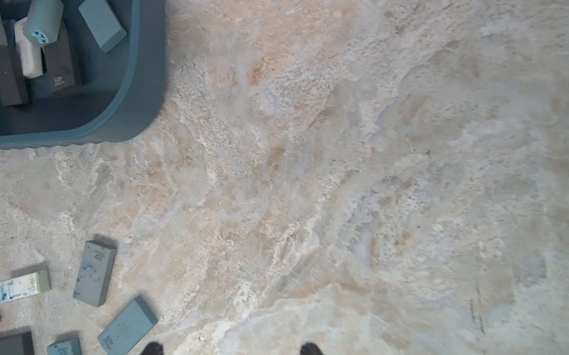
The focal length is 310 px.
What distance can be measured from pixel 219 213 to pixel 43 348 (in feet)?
0.619

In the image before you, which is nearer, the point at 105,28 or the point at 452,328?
the point at 452,328

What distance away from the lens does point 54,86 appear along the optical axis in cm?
22.9

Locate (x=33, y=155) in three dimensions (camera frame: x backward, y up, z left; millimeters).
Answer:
(-250, 19, 228)

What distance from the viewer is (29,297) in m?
0.237

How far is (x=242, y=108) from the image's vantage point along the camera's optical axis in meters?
0.238

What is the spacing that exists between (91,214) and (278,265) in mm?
160

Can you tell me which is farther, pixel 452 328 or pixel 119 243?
pixel 119 243

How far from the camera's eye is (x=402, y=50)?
234 mm

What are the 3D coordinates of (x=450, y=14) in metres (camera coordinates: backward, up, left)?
(-0.234, 0.103, -0.109)

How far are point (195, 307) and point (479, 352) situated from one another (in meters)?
0.186

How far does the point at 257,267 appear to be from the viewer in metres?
0.226

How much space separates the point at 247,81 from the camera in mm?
240

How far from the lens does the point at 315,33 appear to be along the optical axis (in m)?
0.240

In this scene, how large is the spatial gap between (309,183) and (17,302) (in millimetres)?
269

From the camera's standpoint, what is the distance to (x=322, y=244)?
225mm

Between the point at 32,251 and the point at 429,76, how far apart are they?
13.39 inches

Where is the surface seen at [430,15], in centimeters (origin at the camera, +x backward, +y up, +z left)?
(-23.5, 10.4, -9.7)

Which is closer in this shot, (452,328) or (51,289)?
(452,328)

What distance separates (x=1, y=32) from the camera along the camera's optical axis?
24.3cm

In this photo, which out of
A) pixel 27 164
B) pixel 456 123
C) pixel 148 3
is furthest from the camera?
pixel 27 164

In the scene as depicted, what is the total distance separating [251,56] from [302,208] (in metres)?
0.116

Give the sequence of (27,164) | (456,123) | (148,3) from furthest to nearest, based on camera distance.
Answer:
(27,164), (456,123), (148,3)
